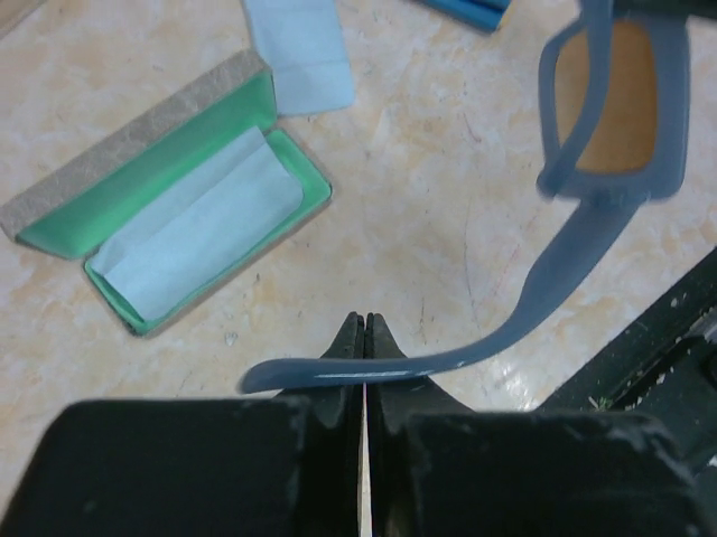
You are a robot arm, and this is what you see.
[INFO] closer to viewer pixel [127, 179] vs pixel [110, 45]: pixel [127, 179]
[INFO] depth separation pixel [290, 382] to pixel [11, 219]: 11.6 centimetres
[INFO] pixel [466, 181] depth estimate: 32.9 centimetres
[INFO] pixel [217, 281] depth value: 28.6 centimetres
